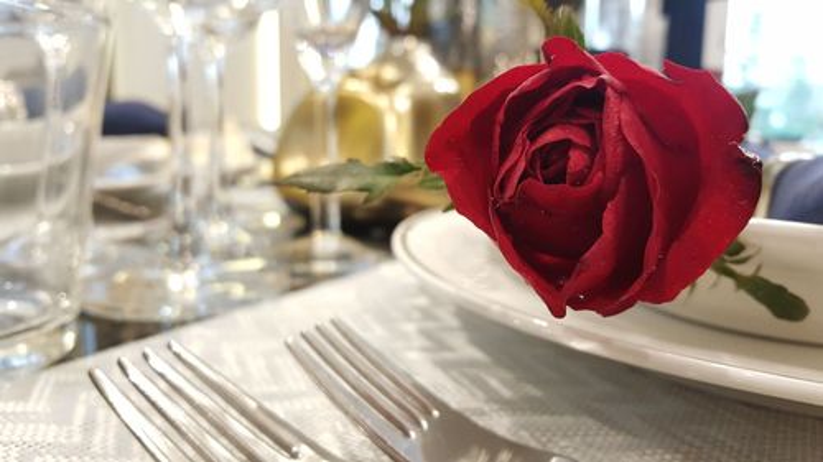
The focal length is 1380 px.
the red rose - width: 7 cm
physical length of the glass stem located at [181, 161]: 8 cm
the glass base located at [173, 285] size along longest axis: 7 cm
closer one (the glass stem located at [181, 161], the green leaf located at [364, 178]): The green leaf
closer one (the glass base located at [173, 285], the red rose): The red rose
